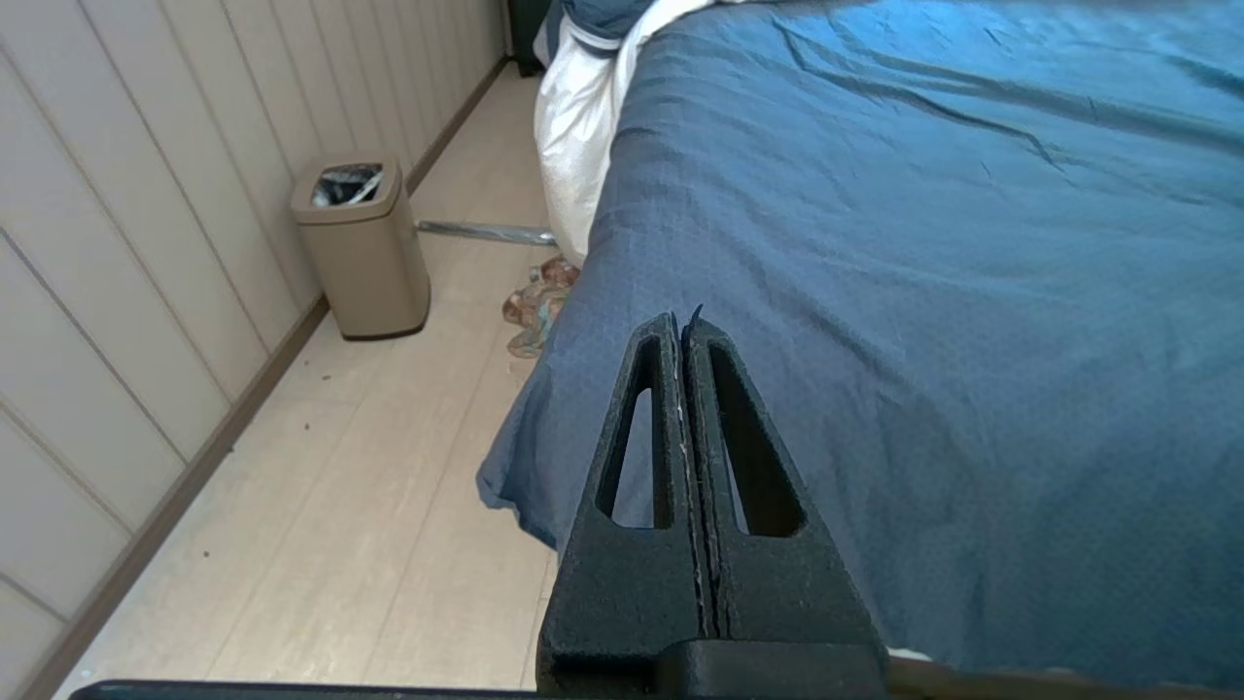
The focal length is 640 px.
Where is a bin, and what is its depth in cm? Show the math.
Position in the image: (362, 249)
Edge pixels: (339, 155), (383, 338)
Size in the image = √((383 - 339)² + (338 - 155)²) = 188 px
Actual size ≈ 37.6 cm
Distance = focal length × actual size / size in the image = 640 × 37.6 / 188 = 128.0 cm
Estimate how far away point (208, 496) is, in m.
1.126
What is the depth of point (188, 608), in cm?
99.6
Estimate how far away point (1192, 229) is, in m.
0.491
